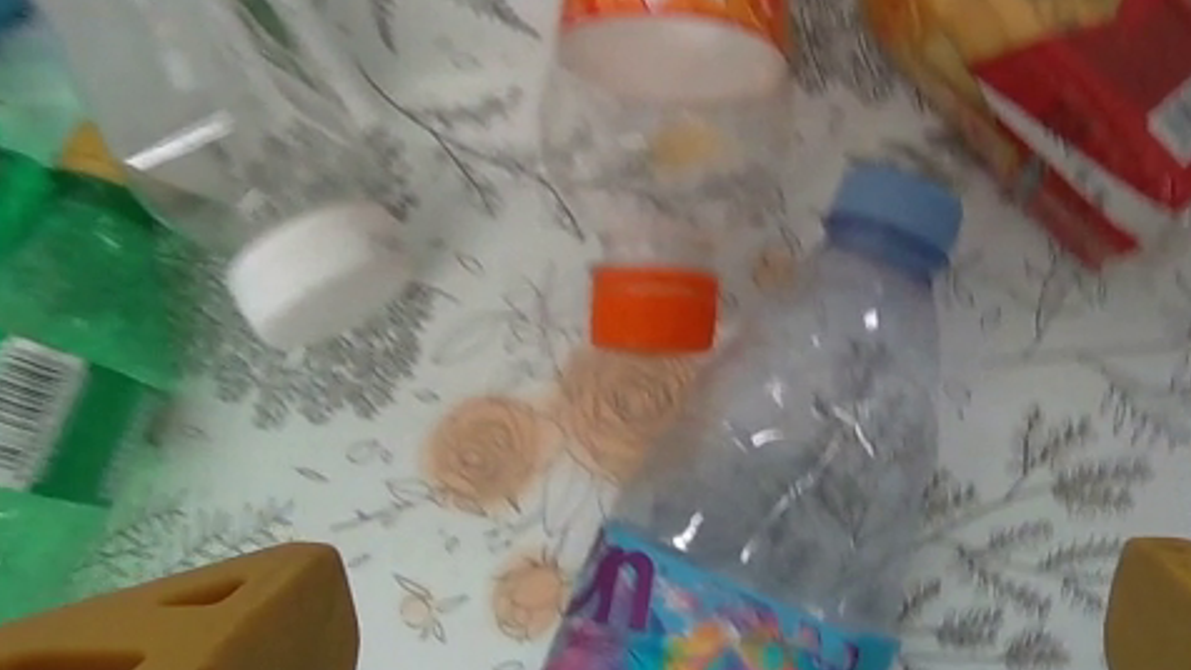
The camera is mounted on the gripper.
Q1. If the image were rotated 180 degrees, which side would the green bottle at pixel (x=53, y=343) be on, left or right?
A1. right

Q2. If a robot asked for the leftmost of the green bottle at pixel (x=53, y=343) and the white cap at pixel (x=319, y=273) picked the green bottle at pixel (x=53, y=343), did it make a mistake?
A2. no

